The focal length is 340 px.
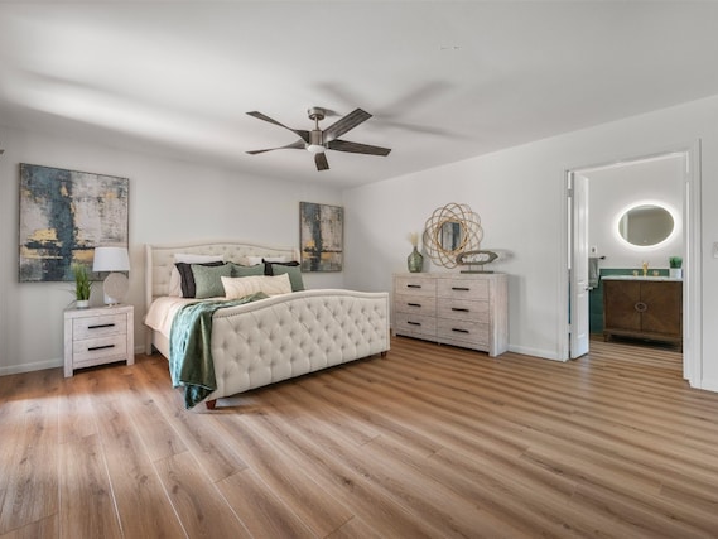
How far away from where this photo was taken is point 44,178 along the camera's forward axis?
132 inches

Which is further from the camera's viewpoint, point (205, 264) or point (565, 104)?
point (205, 264)

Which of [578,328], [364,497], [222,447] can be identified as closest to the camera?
[364,497]

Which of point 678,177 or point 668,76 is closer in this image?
point 668,76

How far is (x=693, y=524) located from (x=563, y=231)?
2.72 metres

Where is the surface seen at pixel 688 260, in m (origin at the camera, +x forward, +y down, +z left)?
(2.89, -0.07, -2.71)

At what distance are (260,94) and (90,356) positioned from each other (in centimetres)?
290

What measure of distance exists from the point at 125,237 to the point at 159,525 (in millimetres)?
3424

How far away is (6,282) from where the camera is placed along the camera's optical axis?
3.23 meters

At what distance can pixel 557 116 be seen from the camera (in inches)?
123

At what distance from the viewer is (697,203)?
111 inches

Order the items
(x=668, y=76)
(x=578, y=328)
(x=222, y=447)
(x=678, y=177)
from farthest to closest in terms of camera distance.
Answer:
(x=678, y=177)
(x=578, y=328)
(x=668, y=76)
(x=222, y=447)

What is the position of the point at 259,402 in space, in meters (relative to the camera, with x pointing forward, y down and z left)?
(2.55, 0.99, 0.75)

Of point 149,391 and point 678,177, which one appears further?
point 678,177

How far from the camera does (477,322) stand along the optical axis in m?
3.87

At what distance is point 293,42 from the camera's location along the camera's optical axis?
6.54 ft

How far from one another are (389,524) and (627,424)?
1768 millimetres

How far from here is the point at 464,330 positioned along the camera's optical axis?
399cm

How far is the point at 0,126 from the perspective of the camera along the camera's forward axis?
3164 mm

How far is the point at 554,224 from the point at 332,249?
3337 mm

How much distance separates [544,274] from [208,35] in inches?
143

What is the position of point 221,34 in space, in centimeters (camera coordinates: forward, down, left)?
(192, -133, 78)

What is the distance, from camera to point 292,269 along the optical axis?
4440mm
